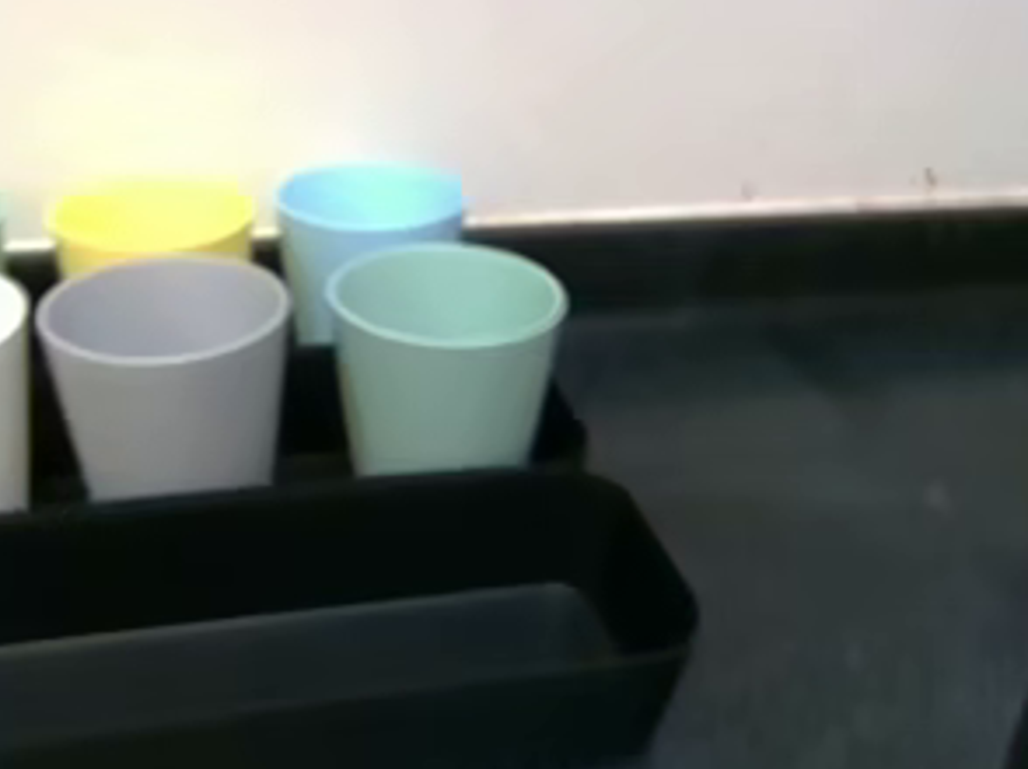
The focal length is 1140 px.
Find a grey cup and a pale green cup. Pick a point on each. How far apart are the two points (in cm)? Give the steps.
Grey cup: at (162, 326), depth ≈ 35.8 cm
Pale green cup: at (449, 309), depth ≈ 38.4 cm
Difference in the image plane ≈ 9.1 cm
Depth difference = 38.4 − 35.8 = 2.6 cm
Distance = √(difference in the image plane² + depth difference²) = √(9.1² + 2.6²) = 9.5 cm
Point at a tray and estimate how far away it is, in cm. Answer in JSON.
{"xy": [309, 641], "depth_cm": 34.2}
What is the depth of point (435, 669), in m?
0.334
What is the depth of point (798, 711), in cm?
32.3
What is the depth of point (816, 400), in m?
0.482
